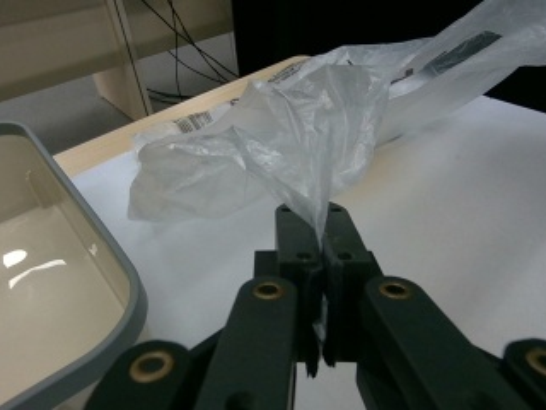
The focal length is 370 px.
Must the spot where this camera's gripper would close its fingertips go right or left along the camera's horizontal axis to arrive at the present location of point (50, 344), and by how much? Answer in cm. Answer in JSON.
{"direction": "left", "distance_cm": 16.3}

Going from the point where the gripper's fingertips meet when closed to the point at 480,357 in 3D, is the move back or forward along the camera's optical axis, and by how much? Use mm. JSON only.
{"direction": "back", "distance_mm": 59}

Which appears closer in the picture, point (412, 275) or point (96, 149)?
point (412, 275)

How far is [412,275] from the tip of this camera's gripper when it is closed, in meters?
0.203

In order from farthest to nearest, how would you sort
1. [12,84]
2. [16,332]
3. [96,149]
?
[12,84]
[96,149]
[16,332]

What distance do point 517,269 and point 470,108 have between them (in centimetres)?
27.0

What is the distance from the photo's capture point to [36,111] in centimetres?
210.5

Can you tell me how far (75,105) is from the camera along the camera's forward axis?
2159 millimetres

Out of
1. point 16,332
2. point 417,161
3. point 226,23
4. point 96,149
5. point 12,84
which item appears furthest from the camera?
point 226,23

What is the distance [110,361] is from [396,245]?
0.231 m

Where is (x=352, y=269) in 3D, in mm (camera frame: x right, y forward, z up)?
(17, 77, -13)

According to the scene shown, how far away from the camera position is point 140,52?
161.8 cm

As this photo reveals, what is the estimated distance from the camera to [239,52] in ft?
5.031

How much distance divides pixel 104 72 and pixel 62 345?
2.002 metres

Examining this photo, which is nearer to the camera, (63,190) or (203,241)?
(63,190)

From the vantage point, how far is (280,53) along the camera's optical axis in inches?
59.31

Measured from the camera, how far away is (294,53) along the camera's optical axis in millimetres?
1476

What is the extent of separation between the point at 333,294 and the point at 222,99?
1.701 ft

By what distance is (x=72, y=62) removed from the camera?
148.9 centimetres

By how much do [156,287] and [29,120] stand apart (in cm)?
220.6

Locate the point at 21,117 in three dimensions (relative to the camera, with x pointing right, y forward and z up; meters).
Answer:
(-1.409, 2.063, 0.493)

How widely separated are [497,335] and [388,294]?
0.229 meters

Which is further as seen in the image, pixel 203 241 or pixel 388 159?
pixel 388 159

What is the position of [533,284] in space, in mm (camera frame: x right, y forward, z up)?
(196, 274, -60)

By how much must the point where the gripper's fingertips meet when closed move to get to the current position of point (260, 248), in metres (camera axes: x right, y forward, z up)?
(-0.022, 0.198, -0.030)

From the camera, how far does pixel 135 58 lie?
162.2cm

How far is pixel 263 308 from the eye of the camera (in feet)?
0.218
